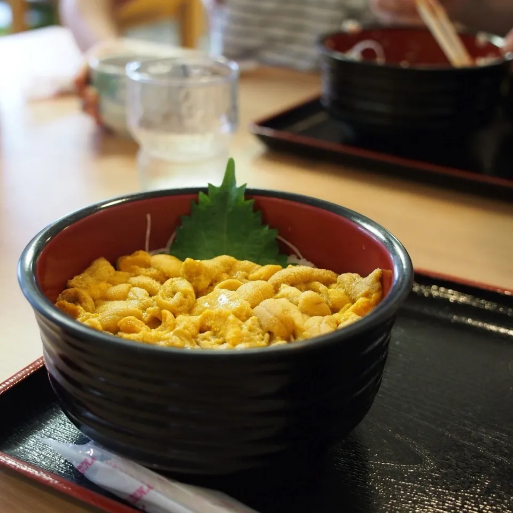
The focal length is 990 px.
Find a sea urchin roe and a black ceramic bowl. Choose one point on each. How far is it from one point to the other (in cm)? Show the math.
Sea urchin roe: at (216, 301), depth ~ 41.7 cm
Black ceramic bowl: at (213, 381), depth ~ 35.2 cm
Gap across the image ~ 2.6 cm
Depth gap = 41.7 - 35.2 = 6.5 cm
Total distance = sqrt(gap across the image**2 + depth gap**2) = sqrt(2.6**2 + 6.5**2) = 7.0 cm
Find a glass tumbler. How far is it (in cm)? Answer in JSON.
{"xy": [180, 114], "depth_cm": 65.6}
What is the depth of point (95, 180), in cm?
67.6
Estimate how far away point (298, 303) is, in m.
0.411
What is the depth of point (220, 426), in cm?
36.3
